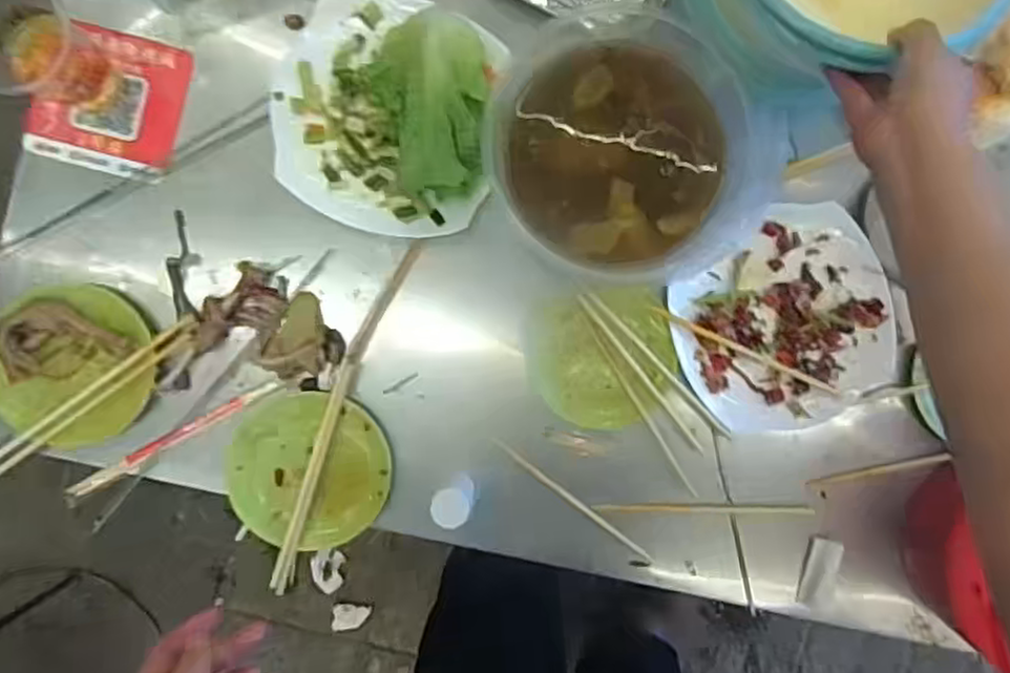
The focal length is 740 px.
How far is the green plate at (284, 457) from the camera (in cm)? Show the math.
Endpoints: (223, 472), (394, 472)
Physical span: about 16.6 cm
Apparent span = 394 - 223 = 171 px
Distance from the camera = focal length * physical span / apparent span = 740 * 16.6 / 171 = 71.8 cm
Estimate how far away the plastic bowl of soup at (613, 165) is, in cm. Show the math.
Endpoints: (488, 165), (769, 167)
Physical span: about 26.3 cm
Apparent span = sqrt((769 - 488)^2 + (167 - 165)^2) = 281 px
Distance from the camera = focal length * physical span / apparent span = 740 * 26.3 / 281 = 69.3 cm
